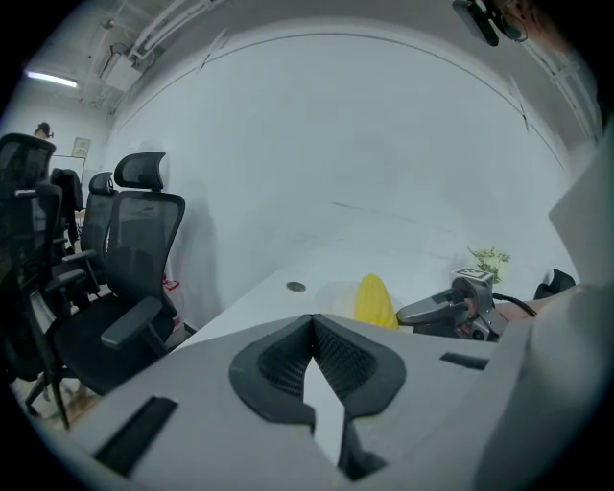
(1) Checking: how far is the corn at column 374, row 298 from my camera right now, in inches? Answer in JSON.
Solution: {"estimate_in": 7.2}
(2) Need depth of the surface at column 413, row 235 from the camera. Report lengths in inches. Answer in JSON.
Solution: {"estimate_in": 19.5}
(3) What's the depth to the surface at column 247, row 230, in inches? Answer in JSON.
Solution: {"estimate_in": 24.6}
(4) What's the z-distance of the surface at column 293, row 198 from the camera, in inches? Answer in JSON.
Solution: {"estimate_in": 22.3}
